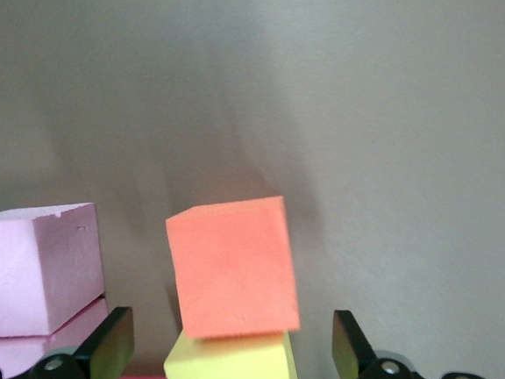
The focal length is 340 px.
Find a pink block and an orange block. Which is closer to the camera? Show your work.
Pink block: pixel (37, 268), depth ≈ 17.4 cm
Orange block: pixel (230, 247), depth ≈ 15.3 cm
Comparison: 15.3 < 17.4
Closer to the camera: orange block
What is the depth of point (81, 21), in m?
0.215
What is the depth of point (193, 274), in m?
0.154
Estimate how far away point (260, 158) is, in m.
0.216
